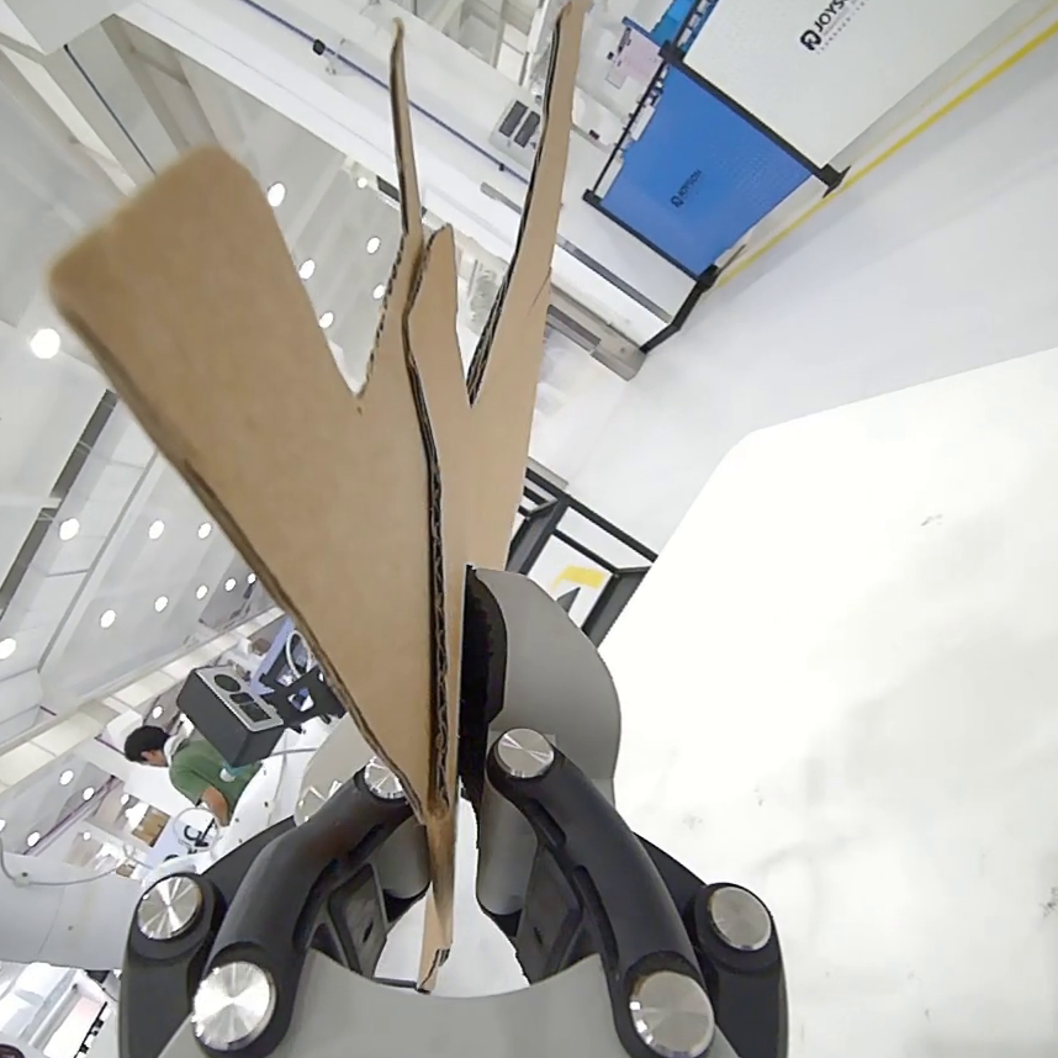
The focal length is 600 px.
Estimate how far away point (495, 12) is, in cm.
454.7
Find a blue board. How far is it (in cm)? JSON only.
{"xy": [704, 174], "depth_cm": 305.0}
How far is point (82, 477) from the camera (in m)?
4.315
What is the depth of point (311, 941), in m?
0.069
